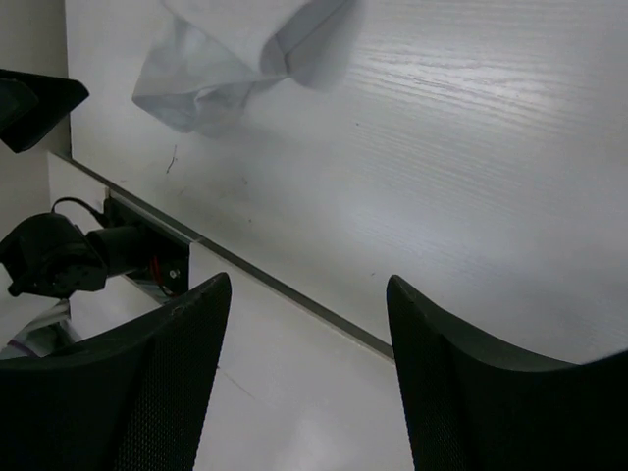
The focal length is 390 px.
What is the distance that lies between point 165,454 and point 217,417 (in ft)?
1.488

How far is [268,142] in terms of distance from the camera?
358mm

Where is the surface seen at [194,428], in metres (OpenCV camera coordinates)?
(-0.036, 0.056, 0.111)

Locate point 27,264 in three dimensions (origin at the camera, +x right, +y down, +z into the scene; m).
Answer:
(-0.292, 0.030, 0.385)

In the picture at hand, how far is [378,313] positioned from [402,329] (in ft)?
0.682

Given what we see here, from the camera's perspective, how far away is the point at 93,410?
63 mm

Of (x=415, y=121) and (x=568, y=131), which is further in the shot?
(x=415, y=121)

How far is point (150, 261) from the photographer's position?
1.641ft

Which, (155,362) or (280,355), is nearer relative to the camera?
(155,362)

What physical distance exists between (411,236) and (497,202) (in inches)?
2.62

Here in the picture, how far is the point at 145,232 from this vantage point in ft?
1.618

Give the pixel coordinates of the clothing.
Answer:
(231,54)

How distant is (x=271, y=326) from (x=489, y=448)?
0.345 metres

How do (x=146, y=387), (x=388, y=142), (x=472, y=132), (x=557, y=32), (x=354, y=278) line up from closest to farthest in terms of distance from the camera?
(x=146, y=387) → (x=557, y=32) → (x=472, y=132) → (x=388, y=142) → (x=354, y=278)

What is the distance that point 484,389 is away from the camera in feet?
0.198

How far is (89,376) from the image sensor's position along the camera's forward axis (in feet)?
0.202

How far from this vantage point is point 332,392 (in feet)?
1.195

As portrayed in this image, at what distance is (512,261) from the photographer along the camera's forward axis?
0.253 m
